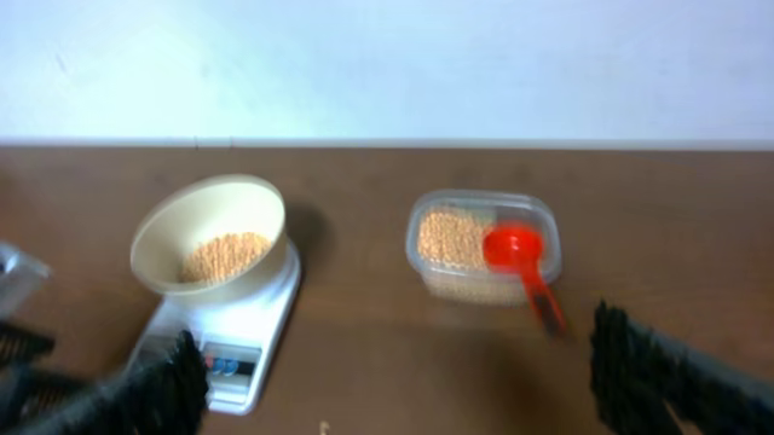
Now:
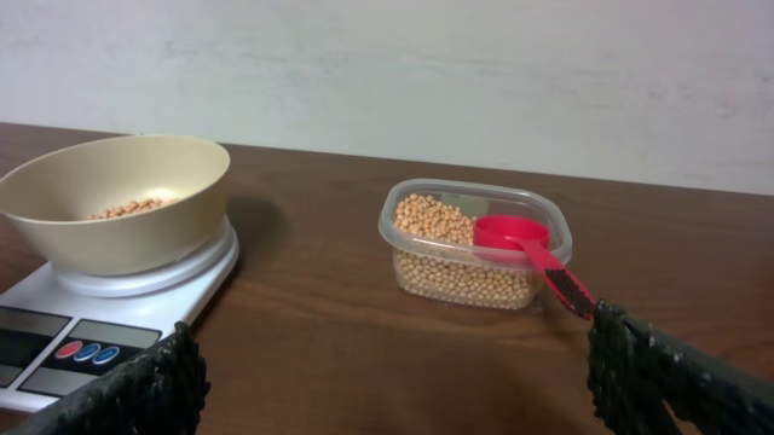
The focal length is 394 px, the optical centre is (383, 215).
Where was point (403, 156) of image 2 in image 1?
[426, 143]
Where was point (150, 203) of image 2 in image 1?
[228, 239]
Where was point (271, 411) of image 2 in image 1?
[344, 397]
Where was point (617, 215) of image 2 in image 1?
[621, 195]
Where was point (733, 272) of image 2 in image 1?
[716, 251]
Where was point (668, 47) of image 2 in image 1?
[678, 28]
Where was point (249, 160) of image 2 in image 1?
[291, 163]
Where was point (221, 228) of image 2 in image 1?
[286, 254]
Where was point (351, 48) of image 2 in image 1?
[368, 58]
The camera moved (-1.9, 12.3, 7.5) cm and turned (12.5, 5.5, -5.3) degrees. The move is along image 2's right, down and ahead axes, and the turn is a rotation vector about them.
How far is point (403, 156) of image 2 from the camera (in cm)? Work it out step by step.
Match in image 1: (426, 143)
Lens distortion: small
Without the rotation = (426, 143) rotated by (-12.5, -5.5, 5.3) degrees = (390, 232)
Parallax in y = 232 - 156 = 76 px
Pixels from centre = 232 - 215 = 17 px
Depth = (focal length × move down - pixels from centre × move ahead) / parallax = (394 × 12.3 - 17 × 7.5) / 76 = (4846.2 - 127.5) / 76 = 4718.7 / 76 = 62.1 cm
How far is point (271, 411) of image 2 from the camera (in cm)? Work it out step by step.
Match in image 1: (344, 397)
Lens distortion: small
Without the rotation = (344, 397) rotated by (-12.5, -5.5, 5.3) degrees = (273, 512)
Parallax in y = 512 - 411 = 101 px
Pixels from centre = 512 - 215 = 297 px
Depth = (focal length × move down - pixels from centre × move ahead) / parallax = (394 × 12.3 - 297 × 7.5) / 101 = (4846.2 - 2227.5) / 101 = 2618.7 / 101 = 25.9 cm
